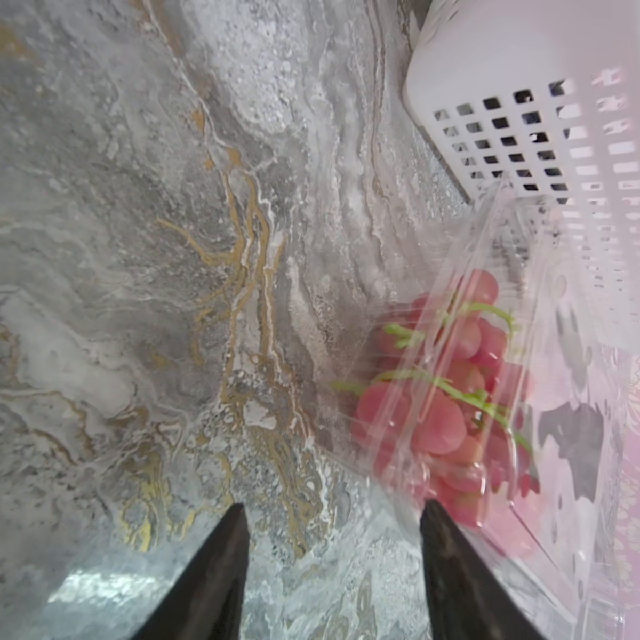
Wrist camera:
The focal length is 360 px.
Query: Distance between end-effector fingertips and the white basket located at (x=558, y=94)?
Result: roughly 6.1 inches
